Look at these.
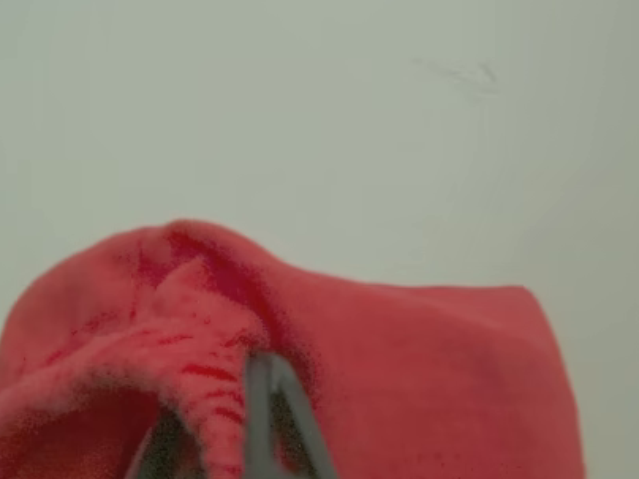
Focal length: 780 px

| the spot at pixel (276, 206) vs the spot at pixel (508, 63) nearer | The spot at pixel (276, 206) |
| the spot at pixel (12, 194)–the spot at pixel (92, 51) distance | 9.0 centimeters |
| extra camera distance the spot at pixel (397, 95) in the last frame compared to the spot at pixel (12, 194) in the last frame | 14.5 centimeters |
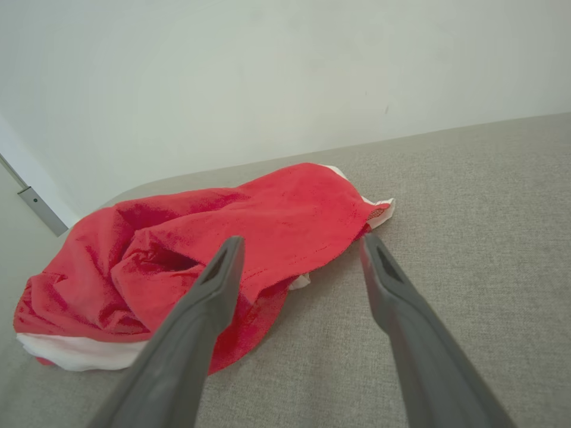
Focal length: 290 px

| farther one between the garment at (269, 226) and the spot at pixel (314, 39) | The spot at pixel (314, 39) |
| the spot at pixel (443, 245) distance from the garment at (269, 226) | 12.4 centimeters |
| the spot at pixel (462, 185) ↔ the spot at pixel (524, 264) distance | 9.8 centimeters |
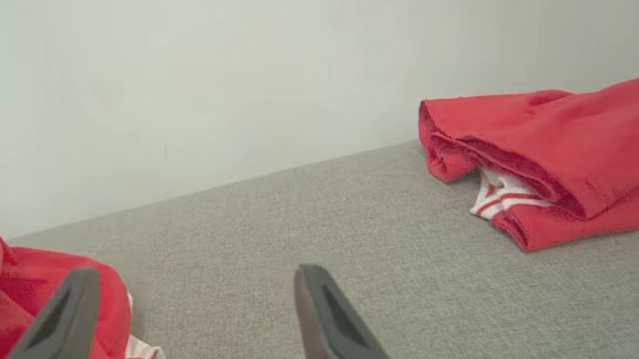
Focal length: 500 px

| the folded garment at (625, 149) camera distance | 27.2 centimeters |
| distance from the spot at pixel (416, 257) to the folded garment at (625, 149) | 10.7 centimeters |
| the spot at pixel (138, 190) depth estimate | 59.5 centimeters |
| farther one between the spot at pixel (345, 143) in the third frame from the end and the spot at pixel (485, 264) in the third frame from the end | The spot at pixel (485, 264) in the third frame from the end |
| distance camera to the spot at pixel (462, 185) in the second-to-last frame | 23.9 centimeters |
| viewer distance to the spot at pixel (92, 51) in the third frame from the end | 43.0 centimeters |
